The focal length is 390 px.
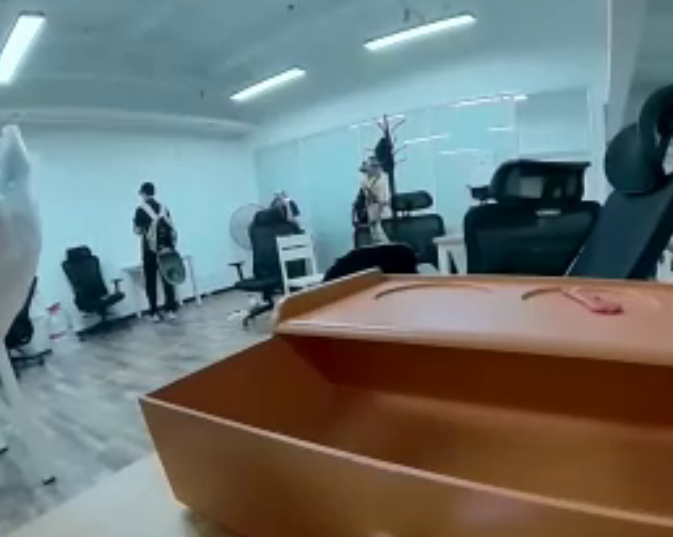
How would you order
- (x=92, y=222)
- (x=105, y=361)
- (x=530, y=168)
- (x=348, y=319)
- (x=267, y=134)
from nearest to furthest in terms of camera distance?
(x=348, y=319) → (x=530, y=168) → (x=105, y=361) → (x=92, y=222) → (x=267, y=134)

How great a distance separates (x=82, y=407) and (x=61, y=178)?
374.1 cm

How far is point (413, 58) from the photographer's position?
16.500 feet

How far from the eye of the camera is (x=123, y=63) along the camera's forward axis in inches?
200.53

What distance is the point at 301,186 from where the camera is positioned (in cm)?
600.5

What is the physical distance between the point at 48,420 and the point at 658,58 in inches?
307.98

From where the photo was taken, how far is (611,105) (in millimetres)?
3939

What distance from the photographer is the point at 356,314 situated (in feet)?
0.772

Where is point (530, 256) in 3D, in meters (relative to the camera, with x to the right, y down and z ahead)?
(0.688, -0.064, 1.333)

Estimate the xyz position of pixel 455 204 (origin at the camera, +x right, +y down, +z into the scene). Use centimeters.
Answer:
(151.4, -86.2, 508.0)

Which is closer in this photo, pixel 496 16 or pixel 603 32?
pixel 603 32

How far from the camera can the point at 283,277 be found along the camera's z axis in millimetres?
3944

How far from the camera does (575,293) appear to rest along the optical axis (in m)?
0.234

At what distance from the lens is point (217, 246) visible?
6.450 metres

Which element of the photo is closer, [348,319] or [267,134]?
[348,319]

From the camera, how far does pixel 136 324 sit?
5.140m

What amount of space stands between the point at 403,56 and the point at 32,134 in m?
4.794

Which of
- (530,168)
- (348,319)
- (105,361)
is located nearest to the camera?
(348,319)

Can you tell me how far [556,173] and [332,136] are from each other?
4813 mm

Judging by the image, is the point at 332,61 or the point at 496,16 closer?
the point at 496,16

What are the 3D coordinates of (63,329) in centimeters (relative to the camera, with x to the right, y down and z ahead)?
(-355.2, 63.2, 463.1)

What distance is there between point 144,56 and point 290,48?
2005 mm

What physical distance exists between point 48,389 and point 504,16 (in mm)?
6146
